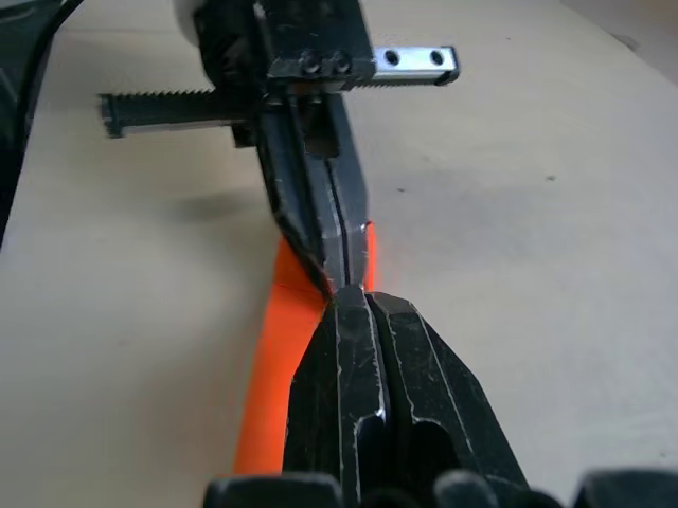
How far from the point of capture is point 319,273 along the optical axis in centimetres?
13.2

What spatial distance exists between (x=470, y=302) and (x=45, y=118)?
19.7 centimetres

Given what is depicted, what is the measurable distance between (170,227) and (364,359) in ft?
0.379

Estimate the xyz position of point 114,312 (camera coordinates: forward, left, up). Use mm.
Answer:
(135, 73, -20)

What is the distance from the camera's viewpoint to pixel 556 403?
13.2 centimetres

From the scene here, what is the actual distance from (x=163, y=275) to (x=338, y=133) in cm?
7.7

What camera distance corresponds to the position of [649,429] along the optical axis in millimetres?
130

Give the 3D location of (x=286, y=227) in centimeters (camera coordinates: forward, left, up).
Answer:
(13.1, 1.6, 0.7)

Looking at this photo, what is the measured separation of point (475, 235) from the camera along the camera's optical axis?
0.174 m

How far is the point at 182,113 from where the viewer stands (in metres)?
0.131

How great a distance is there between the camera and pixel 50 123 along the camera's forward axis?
0.595 feet

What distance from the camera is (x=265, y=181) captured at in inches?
5.24

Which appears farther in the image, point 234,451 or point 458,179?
point 458,179

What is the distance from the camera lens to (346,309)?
79 mm

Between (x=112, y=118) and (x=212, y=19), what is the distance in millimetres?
42

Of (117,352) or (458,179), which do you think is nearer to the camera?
(117,352)

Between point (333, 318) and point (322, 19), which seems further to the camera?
point (322, 19)
